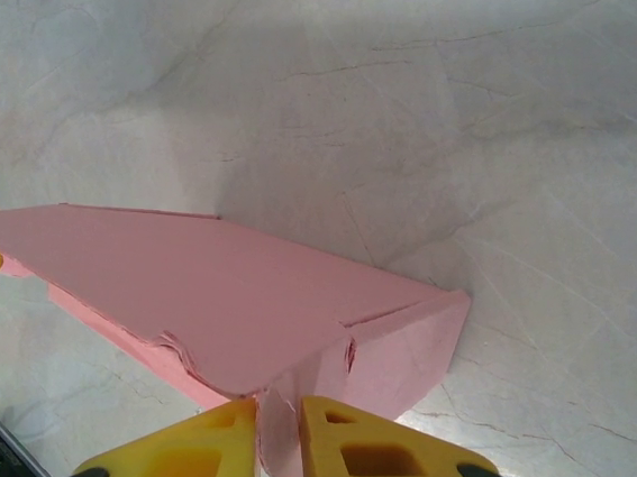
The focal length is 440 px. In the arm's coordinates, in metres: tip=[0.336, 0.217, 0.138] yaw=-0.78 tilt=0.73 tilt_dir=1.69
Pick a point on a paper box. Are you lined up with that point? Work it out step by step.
Paper box: pixel (199, 299)
Where the gripper would land if lowered straight down: (279, 421)
Offset right in the image ≈ -0.034 m
Offset up in the image ≈ 0.023 m
Image right, in the arm's axes = (cos(yaw), sin(yaw)) = (cos(-0.78), sin(-0.78)) = (0.711, -0.703)
Image up, in the arm's axes = (-sin(yaw), cos(yaw)) = (0.703, 0.711)
Move = offset right · image right + offset up · image up = -0.034 · (0.711, -0.703) + 0.023 · (0.703, 0.711) = (-0.008, 0.040) m
Goal = tip + move = (0.336, 0.217) + (-0.008, 0.040) = (0.328, 0.257) m
Length of the move = √((-0.008)² + 0.040²) = 0.041 m
Lined up (within 0.02 m)? 0.041 ≥ 0.02, so no
